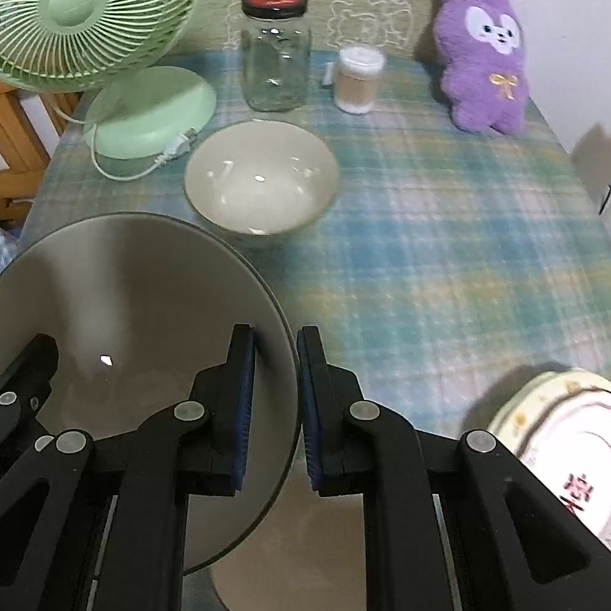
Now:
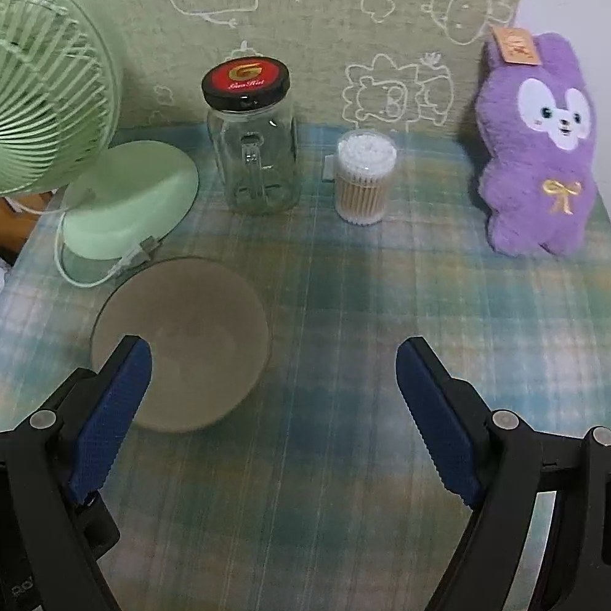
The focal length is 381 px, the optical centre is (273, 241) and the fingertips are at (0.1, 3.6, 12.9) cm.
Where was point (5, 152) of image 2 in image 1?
[109, 25]
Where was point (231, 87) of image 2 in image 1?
[268, 3]
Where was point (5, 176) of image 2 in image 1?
[96, 53]
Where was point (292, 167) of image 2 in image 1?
[304, 70]
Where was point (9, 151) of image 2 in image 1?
[113, 24]
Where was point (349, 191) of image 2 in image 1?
[350, 86]
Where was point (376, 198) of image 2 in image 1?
[370, 91]
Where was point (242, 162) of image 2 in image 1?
[276, 61]
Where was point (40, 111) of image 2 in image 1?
out of view
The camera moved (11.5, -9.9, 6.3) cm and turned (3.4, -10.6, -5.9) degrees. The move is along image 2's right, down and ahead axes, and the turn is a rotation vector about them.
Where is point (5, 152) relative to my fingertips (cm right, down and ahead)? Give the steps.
Match in image 1: (109, 25)
Lens distortion: too large to triangulate
Estimated depth ≈ 20.1 cm
Right of the camera ≈ -17.7 cm
Down from the camera ≈ -5.9 cm
Offset = (right, down, depth) - fingertips = (-17.7, -5.9, 20.1) - (0.1, 3.6, 12.9) = (-17.8, -9.5, 7.2) cm
Would closing now pinch that exact spot? no
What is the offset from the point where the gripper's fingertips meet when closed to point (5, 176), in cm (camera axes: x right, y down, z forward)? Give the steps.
Match in image 1: (96, 53)
Lens distortion: too large to triangulate
Estimated depth ≈ 22.1 cm
Right of the camera ≈ -19.3 cm
Down from the camera ≈ -4.7 cm
Offset = (right, down, depth) - fingertips = (-19.3, -4.7, 22.1) - (0.1, 3.6, 12.9) = (-19.4, -8.3, 9.2) cm
Would closing now pinch that exact spot? no
